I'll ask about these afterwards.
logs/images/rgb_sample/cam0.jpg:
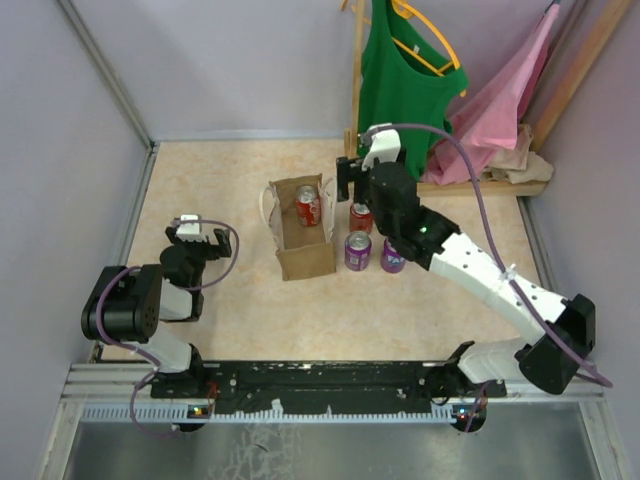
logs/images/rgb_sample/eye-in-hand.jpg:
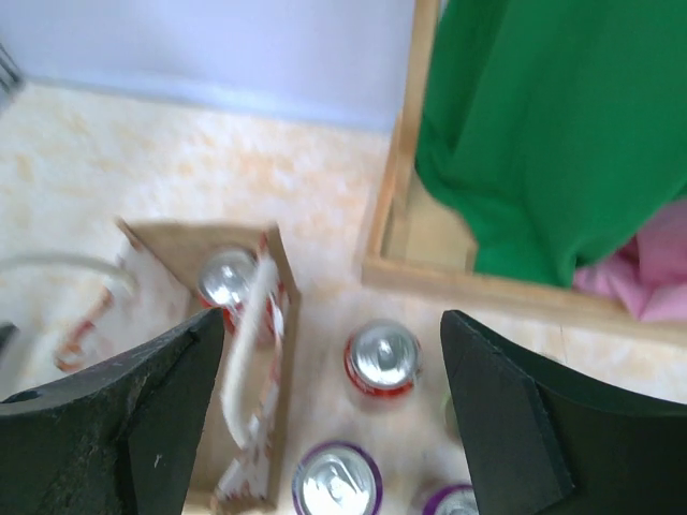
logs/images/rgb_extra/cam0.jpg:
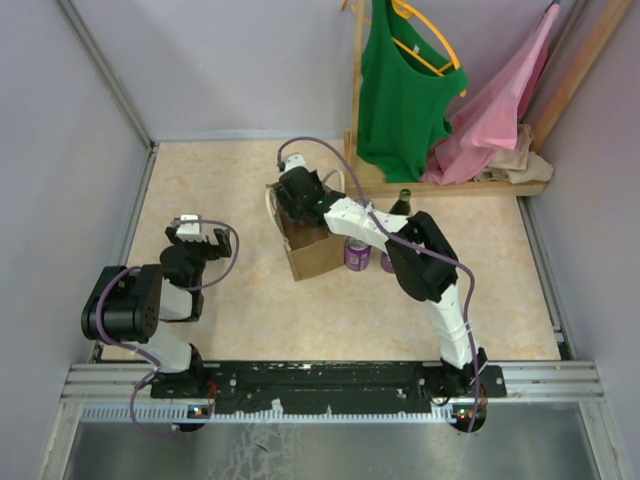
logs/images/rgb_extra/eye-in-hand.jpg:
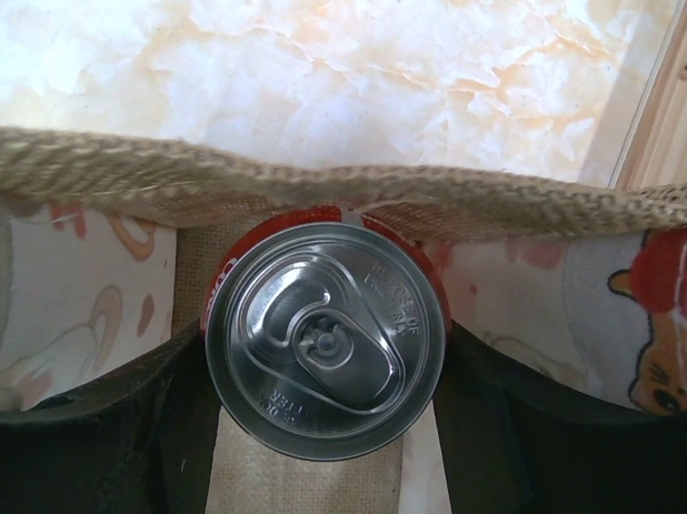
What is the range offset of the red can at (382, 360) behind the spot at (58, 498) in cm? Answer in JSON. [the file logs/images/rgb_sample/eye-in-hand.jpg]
{"answer_cm": 26.2}
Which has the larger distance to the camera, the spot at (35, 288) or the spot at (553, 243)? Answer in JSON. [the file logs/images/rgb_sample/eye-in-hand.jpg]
{"answer": "spot at (35, 288)"}
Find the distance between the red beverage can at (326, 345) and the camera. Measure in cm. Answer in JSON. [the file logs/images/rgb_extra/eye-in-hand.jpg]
{"answer_cm": 10.1}
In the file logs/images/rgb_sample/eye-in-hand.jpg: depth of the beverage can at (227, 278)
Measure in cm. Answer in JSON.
{"answer_cm": 36.2}
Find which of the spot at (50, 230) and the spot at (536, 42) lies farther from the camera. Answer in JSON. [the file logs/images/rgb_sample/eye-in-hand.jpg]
{"answer": "spot at (50, 230)"}
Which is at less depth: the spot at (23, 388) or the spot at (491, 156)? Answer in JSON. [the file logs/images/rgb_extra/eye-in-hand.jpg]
{"answer": "spot at (23, 388)"}
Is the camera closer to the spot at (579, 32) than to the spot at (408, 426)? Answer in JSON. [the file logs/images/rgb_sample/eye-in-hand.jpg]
{"answer": true}
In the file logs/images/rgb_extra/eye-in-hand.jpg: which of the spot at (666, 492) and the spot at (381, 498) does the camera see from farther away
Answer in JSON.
{"answer": "spot at (381, 498)"}
